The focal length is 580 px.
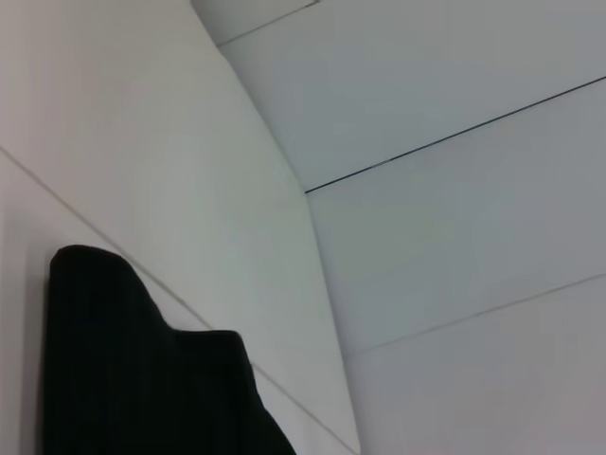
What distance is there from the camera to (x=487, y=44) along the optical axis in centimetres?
101.8

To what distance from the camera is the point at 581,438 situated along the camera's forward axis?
2.723 ft

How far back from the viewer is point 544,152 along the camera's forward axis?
1.064m

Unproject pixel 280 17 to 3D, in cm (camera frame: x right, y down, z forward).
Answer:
(-2.6, -34.7, 94.1)

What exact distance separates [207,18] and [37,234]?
675mm

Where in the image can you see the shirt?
[122, 378]

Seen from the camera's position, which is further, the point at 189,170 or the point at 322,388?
the point at 322,388

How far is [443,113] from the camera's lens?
3.666 feet

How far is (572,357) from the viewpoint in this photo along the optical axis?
0.885 meters

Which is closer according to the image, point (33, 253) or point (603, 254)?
point (33, 253)

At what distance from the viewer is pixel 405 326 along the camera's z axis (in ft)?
3.337

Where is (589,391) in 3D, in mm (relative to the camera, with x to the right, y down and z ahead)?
(430, 235, 855)

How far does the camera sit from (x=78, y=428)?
0.308 metres

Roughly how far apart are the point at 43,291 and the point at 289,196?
0.766 meters

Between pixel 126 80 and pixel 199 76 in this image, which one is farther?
pixel 199 76

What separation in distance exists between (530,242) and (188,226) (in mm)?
667

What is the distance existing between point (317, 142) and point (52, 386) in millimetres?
893

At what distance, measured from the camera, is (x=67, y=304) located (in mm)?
333
